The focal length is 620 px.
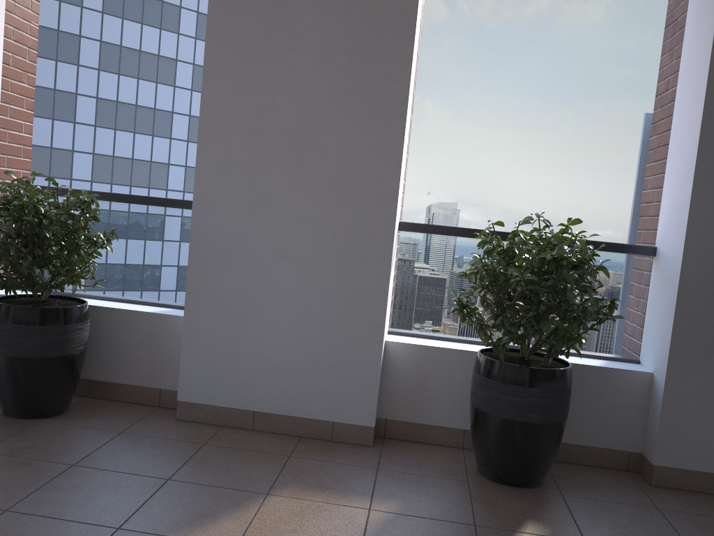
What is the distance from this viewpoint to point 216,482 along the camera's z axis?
2455 mm

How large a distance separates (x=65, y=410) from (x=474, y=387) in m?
2.00

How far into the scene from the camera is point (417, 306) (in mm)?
3283

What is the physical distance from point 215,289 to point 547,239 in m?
1.58

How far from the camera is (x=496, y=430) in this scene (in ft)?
8.71

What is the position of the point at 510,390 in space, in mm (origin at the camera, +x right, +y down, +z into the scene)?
(649, 516, 2609)

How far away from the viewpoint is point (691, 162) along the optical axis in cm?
280

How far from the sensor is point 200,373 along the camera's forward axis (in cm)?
308

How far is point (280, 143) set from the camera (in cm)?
296

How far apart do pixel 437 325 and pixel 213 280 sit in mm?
1184

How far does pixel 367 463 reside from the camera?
280 cm

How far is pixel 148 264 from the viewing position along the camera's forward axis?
3.44m

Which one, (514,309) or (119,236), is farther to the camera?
(119,236)

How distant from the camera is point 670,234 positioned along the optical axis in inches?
116

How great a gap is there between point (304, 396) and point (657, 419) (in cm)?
166

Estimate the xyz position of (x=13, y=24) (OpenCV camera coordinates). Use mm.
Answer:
(-1955, -1387, 3519)

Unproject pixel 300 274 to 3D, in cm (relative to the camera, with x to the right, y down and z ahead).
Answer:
(-27, 3, 299)

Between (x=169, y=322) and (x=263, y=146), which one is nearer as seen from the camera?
(x=263, y=146)

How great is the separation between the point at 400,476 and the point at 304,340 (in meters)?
0.78

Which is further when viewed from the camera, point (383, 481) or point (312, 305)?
point (312, 305)

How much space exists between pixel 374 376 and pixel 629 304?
1.36 m

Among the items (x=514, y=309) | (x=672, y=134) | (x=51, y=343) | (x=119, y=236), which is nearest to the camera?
(x=514, y=309)

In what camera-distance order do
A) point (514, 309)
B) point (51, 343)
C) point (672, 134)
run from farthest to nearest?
point (672, 134) → point (51, 343) → point (514, 309)
